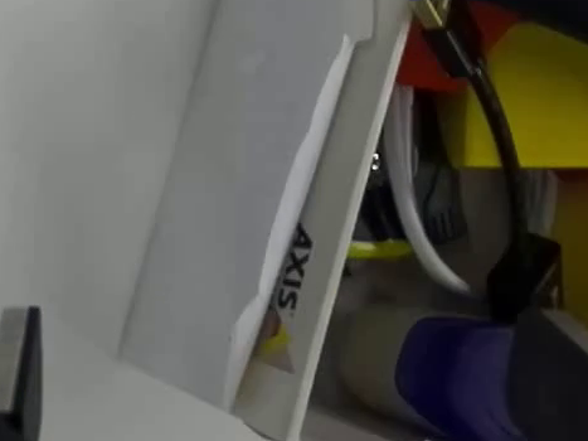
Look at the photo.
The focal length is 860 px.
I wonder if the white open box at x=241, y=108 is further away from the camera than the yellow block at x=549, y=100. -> No.
